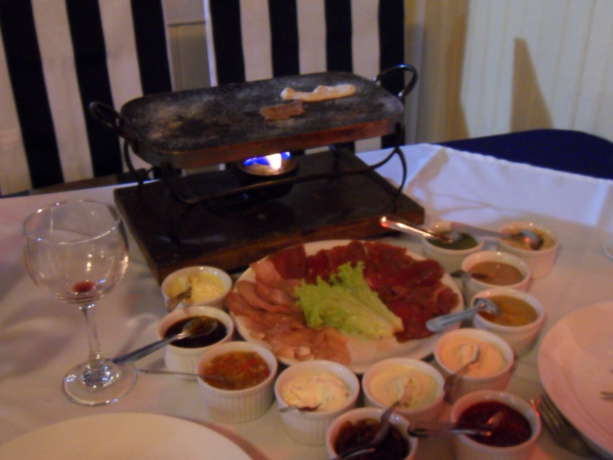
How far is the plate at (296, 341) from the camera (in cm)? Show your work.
Opposite edges: (226, 303), (462, 303)
True size across the line of sight ≈ 26.2 cm
Apparent size = 462 - 226 = 236 px
Focal length ≈ 770 px
Distance = focal length × true size / apparent size = 770 × 26.2 / 236 = 85.5 cm
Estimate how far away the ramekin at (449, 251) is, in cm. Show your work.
Opposite edges: (435, 224), (473, 253)
True size across the line of sight ≈ 5.9 cm
Apparent size = √((473 - 435)² + (253 - 224)²) = 48 px
Distance = focal length × true size / apparent size = 770 × 5.9 / 48 = 94.6 cm
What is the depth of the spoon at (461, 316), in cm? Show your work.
Opposite edges: (425, 325), (495, 303)
True size across the line of sight ≈ 6.9 cm
Apparent size = √((495 - 425)² + (325 - 303)²) = 73 px
Distance = focal length × true size / apparent size = 770 × 6.9 / 73 = 72.8 cm
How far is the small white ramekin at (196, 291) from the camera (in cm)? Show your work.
Opposite edges: (161, 289), (231, 285)
True size across the line of sight ≈ 7.2 cm
Apparent size = √((231 - 161)² + (289 - 285)²) = 70 px
Distance = focal length × true size / apparent size = 770 × 7.2 / 70 = 79.2 cm
